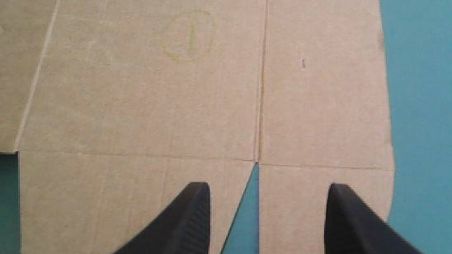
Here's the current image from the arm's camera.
### You're trying to reach the box located at 247,49. Move left or right? Reply in plain English.
Measured against the claw, the box located at 247,49 lies left.

### How far ahead of the fingertips, in the direction they point, is the box located at 247,49? Reply in plain English.
Ignoring sideways offset, the box located at 247,49 is ahead of the fingertips along the gripper's axis by 23.8 cm.

